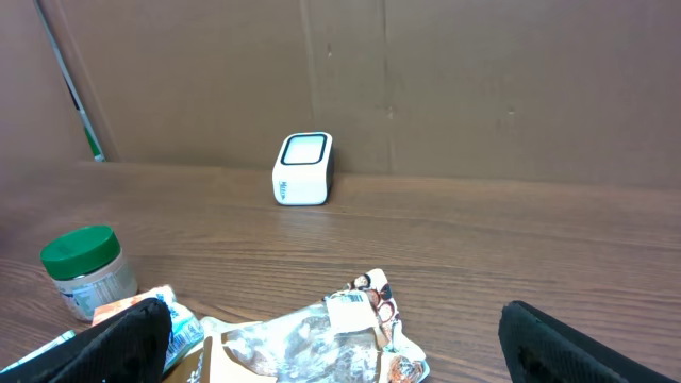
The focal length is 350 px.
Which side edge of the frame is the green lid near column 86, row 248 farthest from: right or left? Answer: right
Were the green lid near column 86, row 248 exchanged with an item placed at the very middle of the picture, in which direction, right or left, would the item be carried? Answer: left
